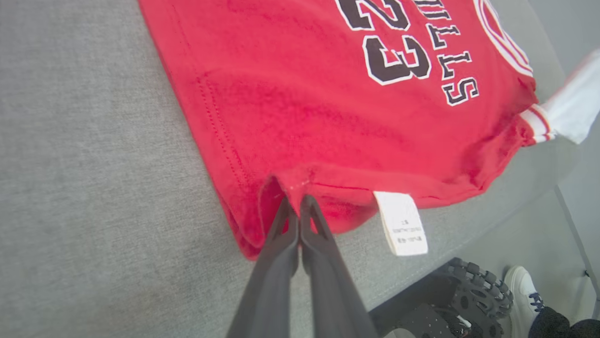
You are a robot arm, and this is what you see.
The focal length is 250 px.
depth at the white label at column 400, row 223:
11.4cm
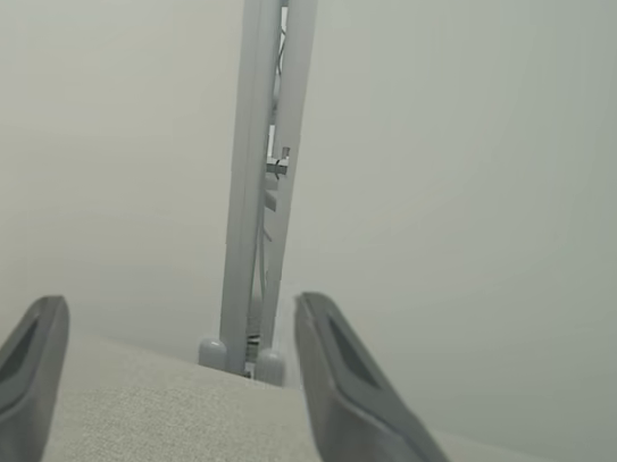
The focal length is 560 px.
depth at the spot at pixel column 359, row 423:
8.2cm
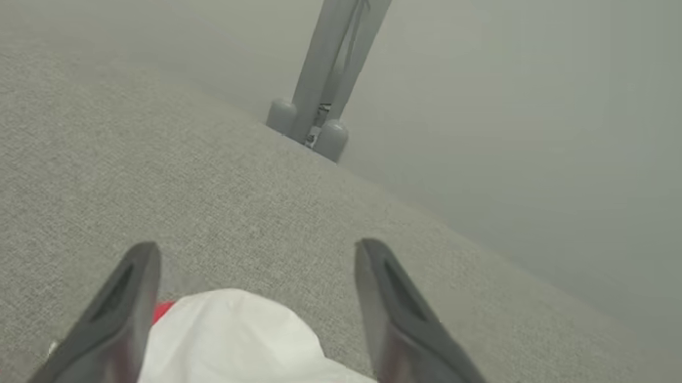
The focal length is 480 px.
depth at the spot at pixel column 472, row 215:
62.2cm
